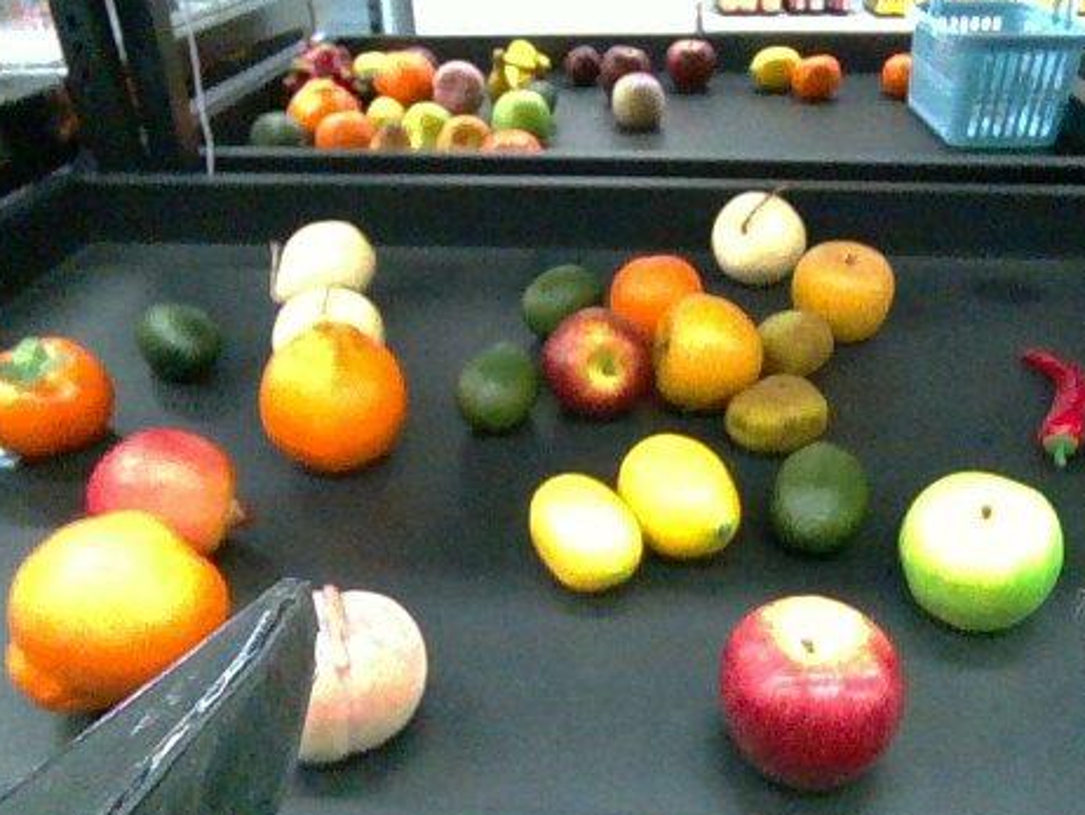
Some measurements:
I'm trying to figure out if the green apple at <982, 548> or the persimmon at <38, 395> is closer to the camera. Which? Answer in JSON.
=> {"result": "green apple"}
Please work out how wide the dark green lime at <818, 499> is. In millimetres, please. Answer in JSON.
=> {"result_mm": 59}
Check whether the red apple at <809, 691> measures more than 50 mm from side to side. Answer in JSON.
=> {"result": true}
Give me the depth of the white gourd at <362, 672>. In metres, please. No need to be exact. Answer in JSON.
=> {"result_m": 0.42}
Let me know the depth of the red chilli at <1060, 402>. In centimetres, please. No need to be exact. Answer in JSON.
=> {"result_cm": 71}
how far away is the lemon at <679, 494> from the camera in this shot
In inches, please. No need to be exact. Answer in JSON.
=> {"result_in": 22}
